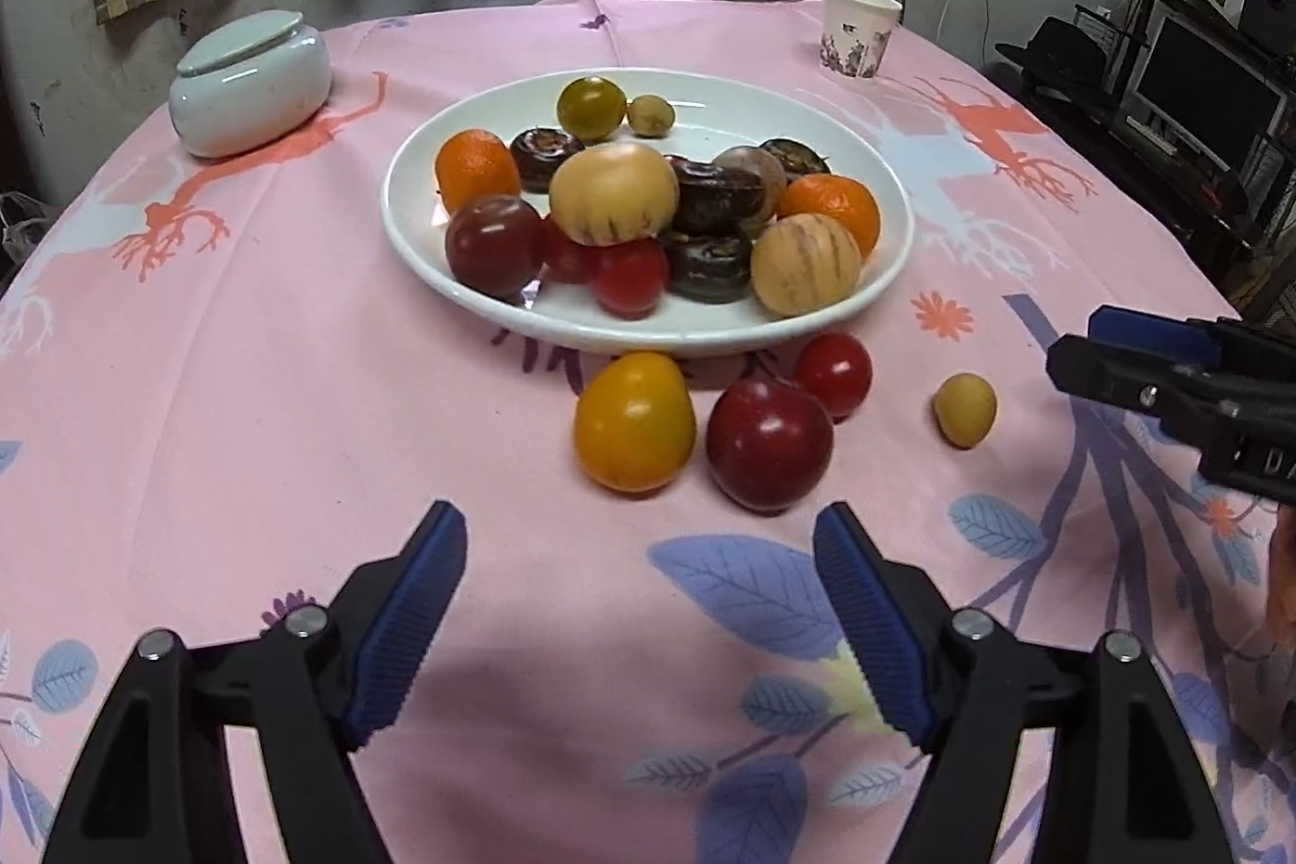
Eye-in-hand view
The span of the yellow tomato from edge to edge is 3.7 cm.
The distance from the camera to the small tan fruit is 18.6 cm.
